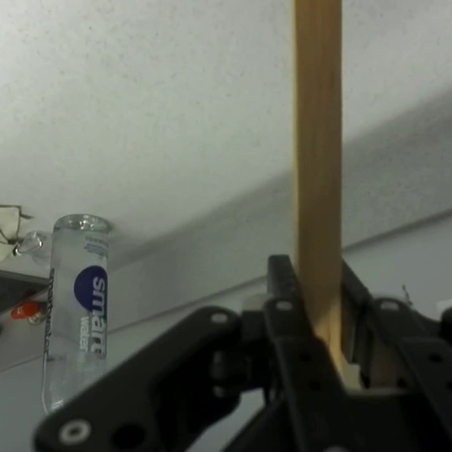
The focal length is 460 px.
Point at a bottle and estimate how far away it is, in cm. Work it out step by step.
Location: (75, 350)
Edges: (47, 312), (107, 315)
Span in pixels = sqrt((107 - 47)^2 + (315 - 312)^2) = 60 px
Physical span: about 7.0 cm
Distance = focal length * physical span / span in pixels = 460 * 7.0 / 60 = 53.7 cm
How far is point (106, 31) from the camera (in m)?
0.35
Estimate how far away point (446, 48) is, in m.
0.39
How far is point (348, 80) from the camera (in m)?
0.42
